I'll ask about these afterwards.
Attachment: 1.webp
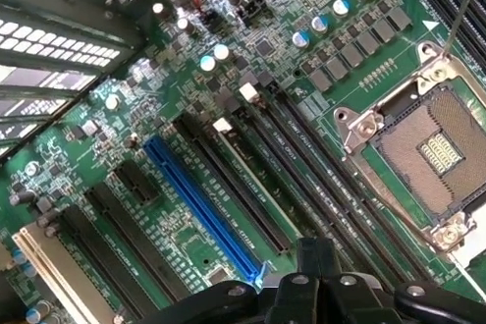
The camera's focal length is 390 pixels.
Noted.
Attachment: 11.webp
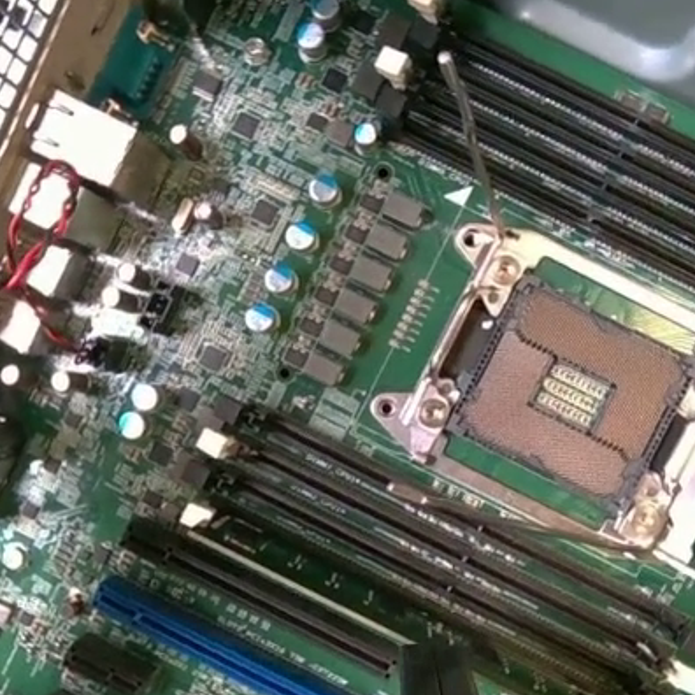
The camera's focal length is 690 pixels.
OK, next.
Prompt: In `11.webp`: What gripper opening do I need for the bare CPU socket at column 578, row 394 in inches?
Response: Approx. 2.3 in.

